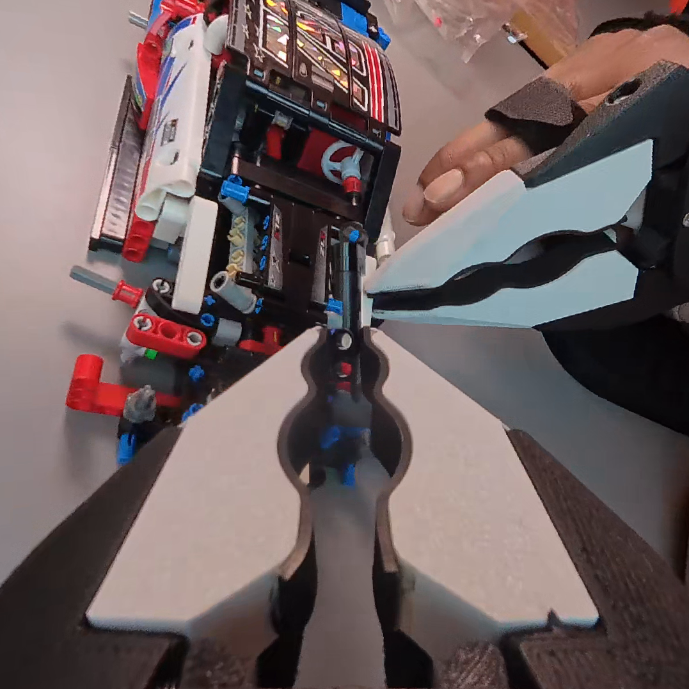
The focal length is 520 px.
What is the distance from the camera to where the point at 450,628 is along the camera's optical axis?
0.212 feet

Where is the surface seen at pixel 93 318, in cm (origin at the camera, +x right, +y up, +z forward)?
(-8.7, 0.8, 18.2)

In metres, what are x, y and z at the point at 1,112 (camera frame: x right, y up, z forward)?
(-0.131, 0.087, 0.206)

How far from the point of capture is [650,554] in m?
0.07

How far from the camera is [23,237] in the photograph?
0.605 ft

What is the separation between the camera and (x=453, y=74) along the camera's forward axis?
17.65 inches

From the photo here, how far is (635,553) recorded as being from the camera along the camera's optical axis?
0.231 feet

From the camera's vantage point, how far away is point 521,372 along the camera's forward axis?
0.29 m

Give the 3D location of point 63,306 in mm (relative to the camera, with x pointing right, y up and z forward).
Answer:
(-96, 12, 179)

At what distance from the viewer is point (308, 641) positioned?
0.16 metres

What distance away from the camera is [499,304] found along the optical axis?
0.19m

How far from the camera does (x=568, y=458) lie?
0.28m
